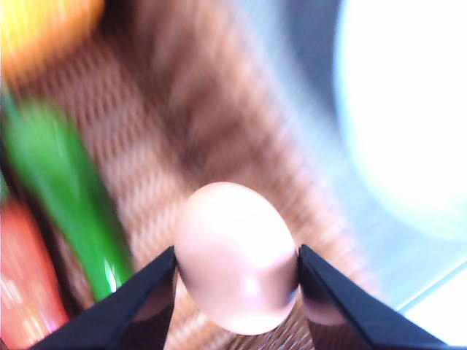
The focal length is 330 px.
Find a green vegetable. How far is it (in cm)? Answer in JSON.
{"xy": [44, 149], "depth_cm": 16.9}
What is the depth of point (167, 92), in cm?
19.0
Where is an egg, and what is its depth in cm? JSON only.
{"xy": [236, 253], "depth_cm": 10.9}
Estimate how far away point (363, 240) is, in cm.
25.0
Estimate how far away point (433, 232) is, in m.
0.262
